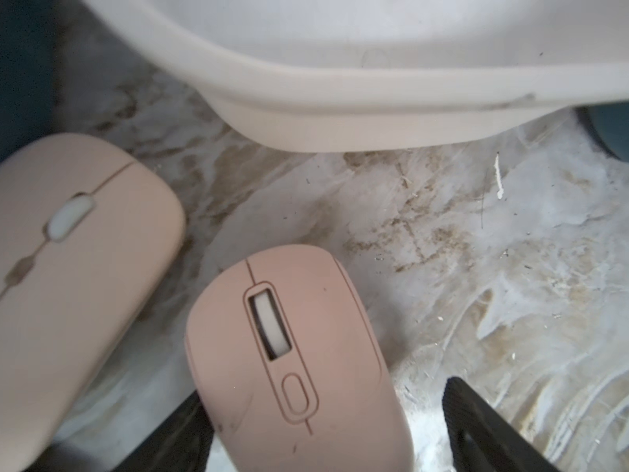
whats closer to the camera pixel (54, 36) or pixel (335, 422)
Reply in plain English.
pixel (335, 422)
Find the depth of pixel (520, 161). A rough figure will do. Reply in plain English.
0.11 metres from the camera.
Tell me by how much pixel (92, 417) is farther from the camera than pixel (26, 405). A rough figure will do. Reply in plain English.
Roughly 0.02 metres farther from the camera.
